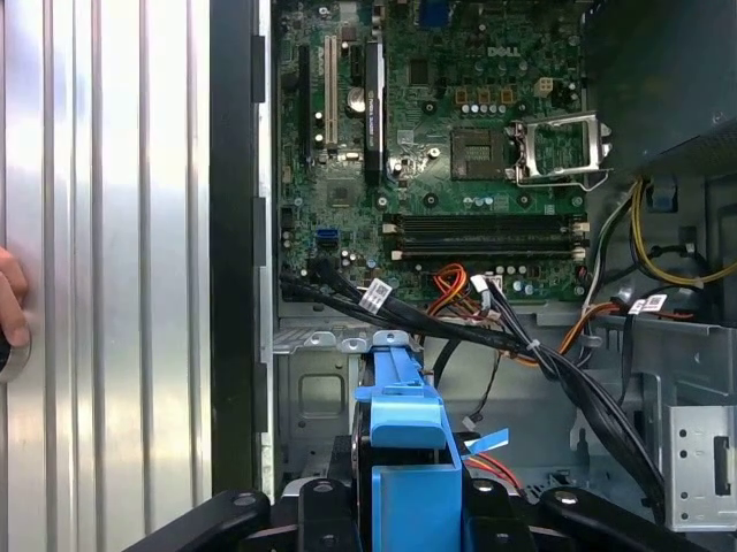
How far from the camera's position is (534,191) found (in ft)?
1.198

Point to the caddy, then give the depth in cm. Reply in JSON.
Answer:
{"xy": [403, 454], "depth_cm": 11.5}

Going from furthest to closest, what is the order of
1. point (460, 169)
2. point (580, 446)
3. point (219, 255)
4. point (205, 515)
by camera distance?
point (460, 169), point (580, 446), point (219, 255), point (205, 515)

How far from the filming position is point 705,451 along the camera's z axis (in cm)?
21.8

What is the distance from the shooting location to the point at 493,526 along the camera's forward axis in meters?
0.092

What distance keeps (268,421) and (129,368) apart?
0.223 m

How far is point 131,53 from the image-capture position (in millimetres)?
378

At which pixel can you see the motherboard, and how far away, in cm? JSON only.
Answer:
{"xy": [461, 138], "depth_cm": 36.3}

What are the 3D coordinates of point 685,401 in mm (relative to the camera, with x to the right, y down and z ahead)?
(180, 68, 254)

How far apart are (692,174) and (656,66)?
92 millimetres

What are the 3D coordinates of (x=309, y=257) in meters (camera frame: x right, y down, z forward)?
(-0.044, -0.019, 0.358)

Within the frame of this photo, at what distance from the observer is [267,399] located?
0.209m

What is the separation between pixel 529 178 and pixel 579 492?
0.961 feet

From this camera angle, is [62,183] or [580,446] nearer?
[580,446]

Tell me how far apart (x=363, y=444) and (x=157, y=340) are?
12.27 inches

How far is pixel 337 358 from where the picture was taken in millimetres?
375

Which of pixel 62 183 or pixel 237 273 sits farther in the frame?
pixel 62 183

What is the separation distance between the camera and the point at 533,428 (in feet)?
1.245

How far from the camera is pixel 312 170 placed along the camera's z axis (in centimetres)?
36.2
